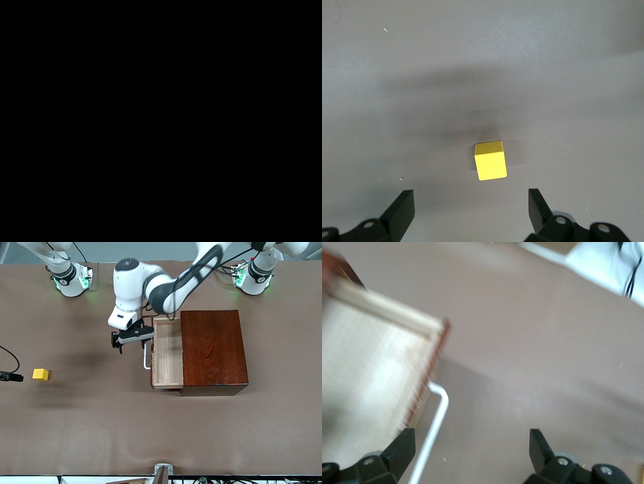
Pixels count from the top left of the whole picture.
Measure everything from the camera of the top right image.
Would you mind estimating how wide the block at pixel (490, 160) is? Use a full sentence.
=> For the block at pixel (490, 160), the width is 5.1cm.
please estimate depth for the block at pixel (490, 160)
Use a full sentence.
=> The estimated depth of the block at pixel (490, 160) from the camera is 32.7cm.
